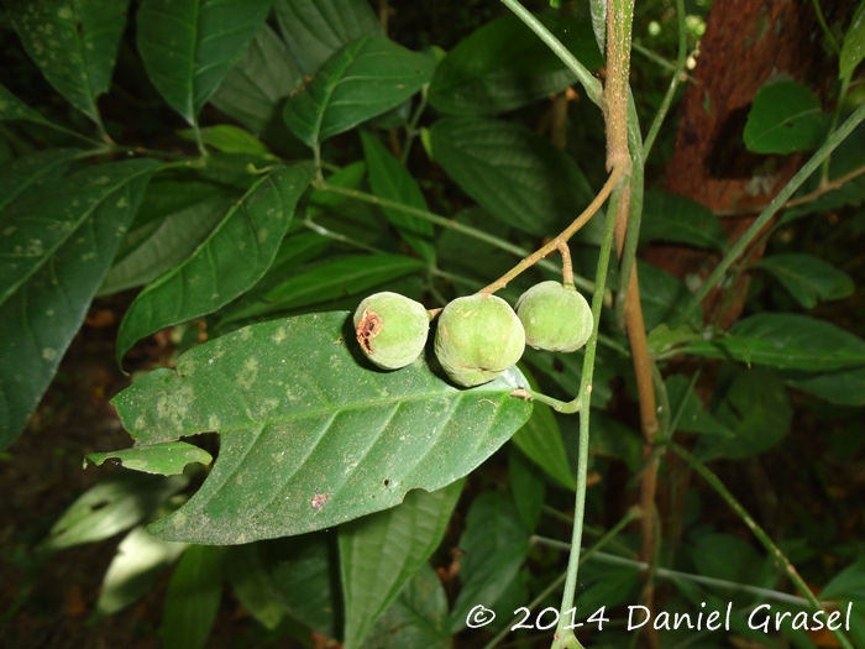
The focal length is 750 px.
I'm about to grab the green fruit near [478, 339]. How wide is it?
0.9 inches
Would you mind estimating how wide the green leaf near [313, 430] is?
2.3 inches
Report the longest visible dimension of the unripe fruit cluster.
2.3 inches
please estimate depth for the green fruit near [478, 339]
7.1 inches
